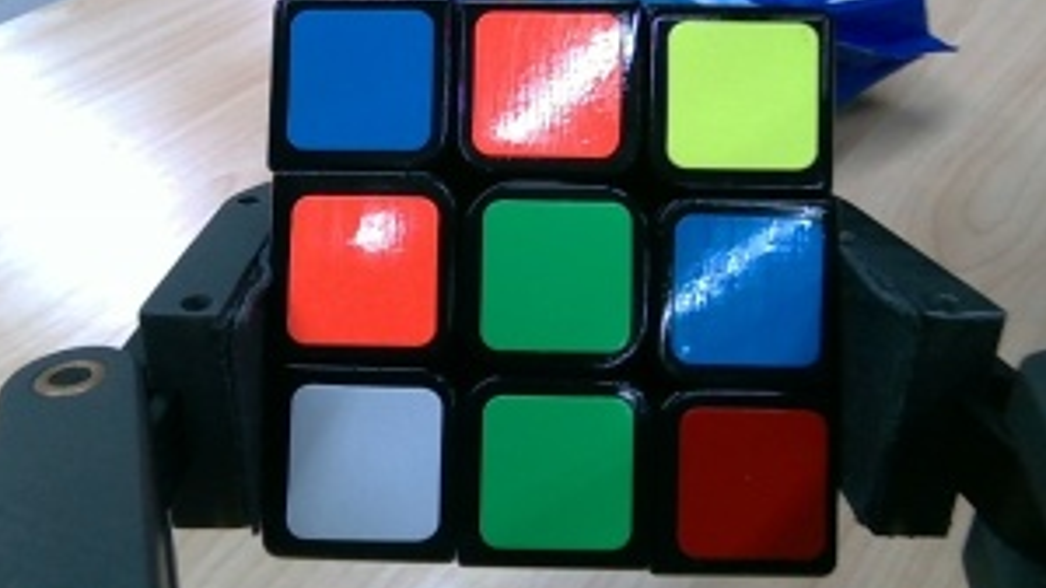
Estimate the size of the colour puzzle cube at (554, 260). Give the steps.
Physical size: about 6.2 cm
Edge pixels: (547, 566), (560, 2)
Size in pixels = sqrt((560 - 547)^2 + (566 - 2)^2) = 564 px
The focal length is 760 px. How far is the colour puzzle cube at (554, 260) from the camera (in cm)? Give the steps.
Depth = focal length * physical size / size in pixels = 760 * 6.2 / 564 = 8.4 cm
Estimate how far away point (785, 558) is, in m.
0.081
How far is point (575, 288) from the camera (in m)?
0.081
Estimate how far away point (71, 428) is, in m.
0.063
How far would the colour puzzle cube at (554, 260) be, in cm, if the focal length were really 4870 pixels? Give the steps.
Depth = focal length * physical size / size in pixels = 4870 * 6.2 / 564 = 53.5 cm
